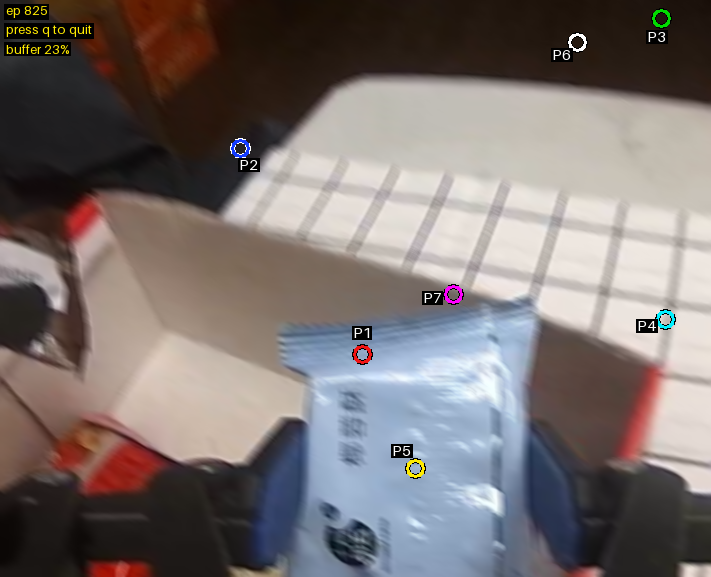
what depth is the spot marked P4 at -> Depth: 35.6 centimeters.
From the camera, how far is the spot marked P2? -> Estimated at 93.8 centimeters.
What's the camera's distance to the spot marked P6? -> Approximately 178.0 centimeters.
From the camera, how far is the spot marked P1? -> It's about 14.7 centimeters away.
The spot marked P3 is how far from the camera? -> The camera is 179.8 centimeters from the spot marked P3.
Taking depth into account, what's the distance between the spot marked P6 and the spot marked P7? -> That's roughly 175.3 centimeters.
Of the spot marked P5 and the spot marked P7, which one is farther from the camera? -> I think the spot marked P7.
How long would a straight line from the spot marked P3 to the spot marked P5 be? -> About 204.3 centimeters apart.
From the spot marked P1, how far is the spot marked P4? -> roughly 26.6 centimeters
